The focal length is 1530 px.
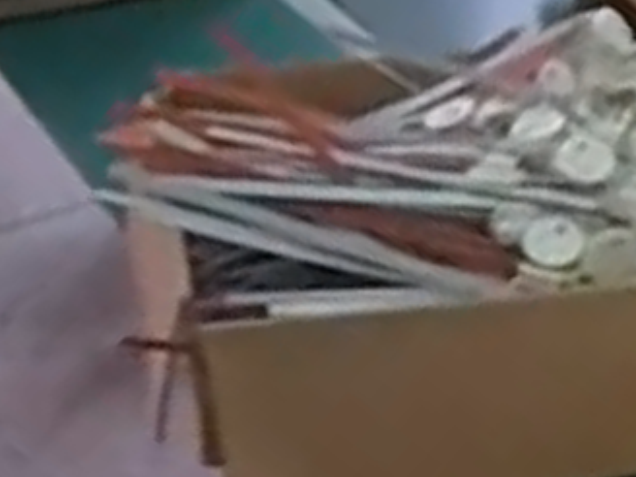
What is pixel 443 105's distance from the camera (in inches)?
43.74

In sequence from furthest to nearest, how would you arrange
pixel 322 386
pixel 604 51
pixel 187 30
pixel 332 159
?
pixel 187 30 > pixel 604 51 > pixel 332 159 > pixel 322 386

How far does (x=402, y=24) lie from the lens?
6.311 ft

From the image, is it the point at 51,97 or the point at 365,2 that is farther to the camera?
the point at 365,2

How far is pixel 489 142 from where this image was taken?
106.3 centimetres

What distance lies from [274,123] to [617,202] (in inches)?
9.53

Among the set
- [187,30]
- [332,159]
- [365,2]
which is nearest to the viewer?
[332,159]

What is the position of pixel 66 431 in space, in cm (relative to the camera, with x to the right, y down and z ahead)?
(-30.5, 23.5, 189.3)

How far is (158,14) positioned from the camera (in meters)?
1.53

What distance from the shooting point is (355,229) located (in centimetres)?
100.8

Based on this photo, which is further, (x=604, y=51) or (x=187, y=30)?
(x=187, y=30)

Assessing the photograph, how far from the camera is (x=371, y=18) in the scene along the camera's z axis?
190.1 centimetres

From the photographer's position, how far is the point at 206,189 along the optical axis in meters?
1.01

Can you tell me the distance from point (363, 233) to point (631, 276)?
17.7 cm

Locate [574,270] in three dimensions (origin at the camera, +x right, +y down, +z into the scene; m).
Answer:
(0.165, 0.021, 0.975)

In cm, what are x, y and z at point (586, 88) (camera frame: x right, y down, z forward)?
(19.8, -11.1, 111.6)

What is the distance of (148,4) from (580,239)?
66.6 centimetres

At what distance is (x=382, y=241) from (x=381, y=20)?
0.93 m

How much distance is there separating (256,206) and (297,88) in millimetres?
135

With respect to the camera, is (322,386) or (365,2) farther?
(365,2)

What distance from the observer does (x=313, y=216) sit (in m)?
1.01

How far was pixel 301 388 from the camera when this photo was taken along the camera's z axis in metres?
0.92

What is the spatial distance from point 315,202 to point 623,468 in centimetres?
26.4
